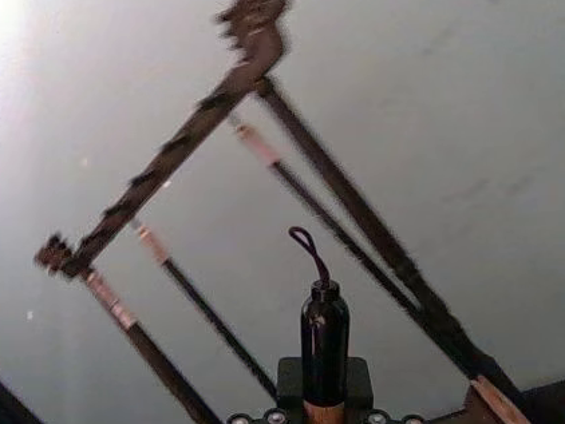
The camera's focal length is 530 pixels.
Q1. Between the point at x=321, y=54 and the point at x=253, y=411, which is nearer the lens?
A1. The point at x=321, y=54

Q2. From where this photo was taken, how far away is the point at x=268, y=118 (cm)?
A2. ~46.7 cm

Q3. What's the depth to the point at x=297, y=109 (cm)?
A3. ~44.9 cm

